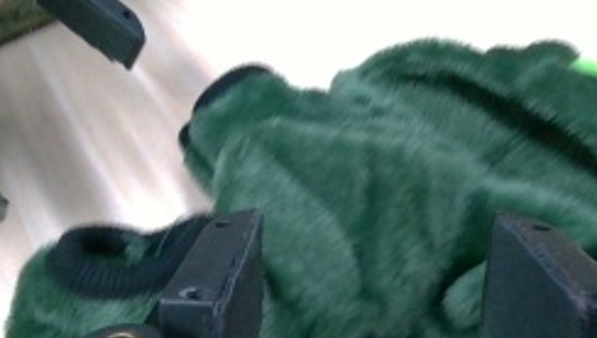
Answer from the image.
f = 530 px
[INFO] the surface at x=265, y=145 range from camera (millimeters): 172
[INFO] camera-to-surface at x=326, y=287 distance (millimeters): 148
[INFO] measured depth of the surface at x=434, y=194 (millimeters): 146
